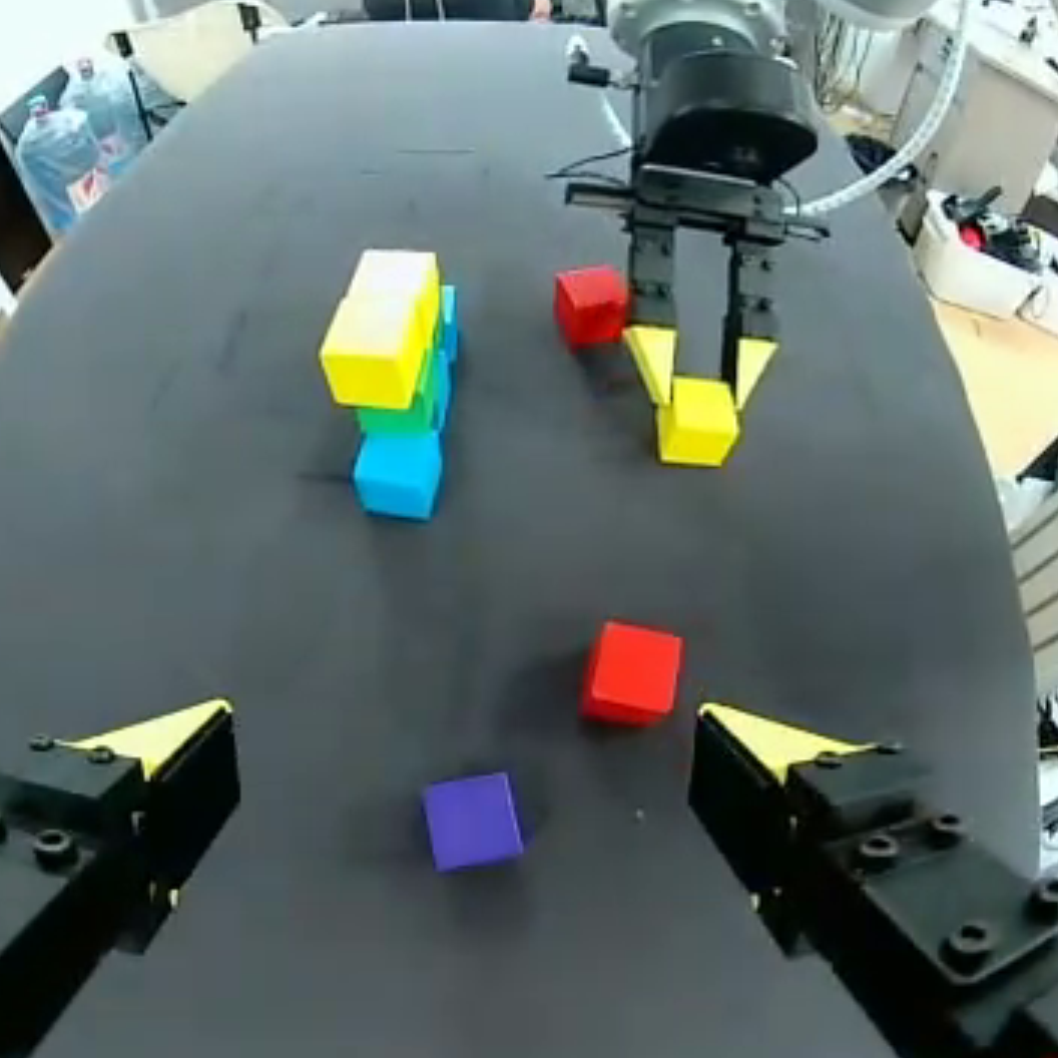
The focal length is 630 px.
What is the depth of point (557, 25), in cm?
63.2
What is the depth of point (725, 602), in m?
0.258
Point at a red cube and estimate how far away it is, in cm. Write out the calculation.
Pixel: (590, 305)
Endpoints: (586, 267), (597, 345)
Size in pixels = √((597 - 586)² + (345 - 267)²) = 79 px
Real size ≈ 4.3 cm
Distance = focal length × real size / size in pixels = 630 × 4.3 / 79 = 34.3 cm
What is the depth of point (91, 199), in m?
1.716
